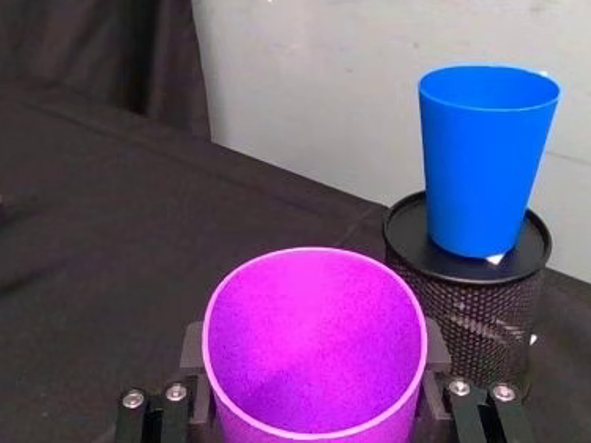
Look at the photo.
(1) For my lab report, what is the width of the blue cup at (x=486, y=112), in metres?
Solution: 0.050
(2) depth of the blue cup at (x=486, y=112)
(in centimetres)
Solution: 26.1
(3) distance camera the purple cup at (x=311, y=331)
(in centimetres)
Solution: 17.3
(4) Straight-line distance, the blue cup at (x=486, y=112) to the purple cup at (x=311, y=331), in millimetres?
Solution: 136
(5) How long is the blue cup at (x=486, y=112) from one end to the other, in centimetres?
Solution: 9.5
